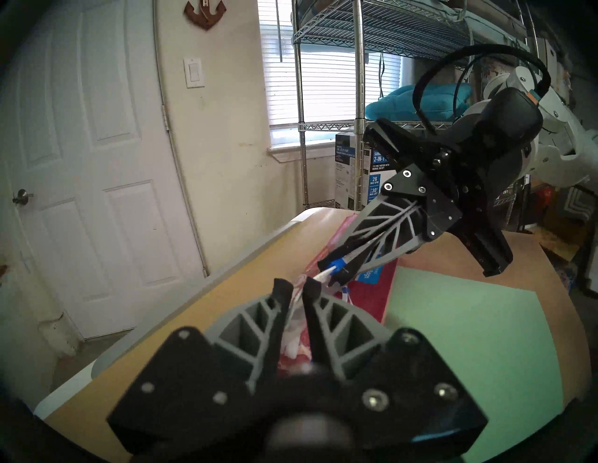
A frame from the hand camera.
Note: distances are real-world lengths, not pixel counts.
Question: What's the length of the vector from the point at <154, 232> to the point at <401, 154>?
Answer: ~1121 millimetres

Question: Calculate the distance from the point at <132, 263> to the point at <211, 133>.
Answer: ~727 millimetres

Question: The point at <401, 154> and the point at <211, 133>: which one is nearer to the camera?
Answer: the point at <401, 154>

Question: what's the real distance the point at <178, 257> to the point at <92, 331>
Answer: ~697 millimetres

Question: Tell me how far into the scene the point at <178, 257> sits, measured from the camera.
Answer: ~1087 millimetres

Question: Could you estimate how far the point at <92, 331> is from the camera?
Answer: ~1036 millimetres

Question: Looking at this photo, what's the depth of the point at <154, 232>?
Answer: ~1004 millimetres

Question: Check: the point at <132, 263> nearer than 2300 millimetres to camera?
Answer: yes

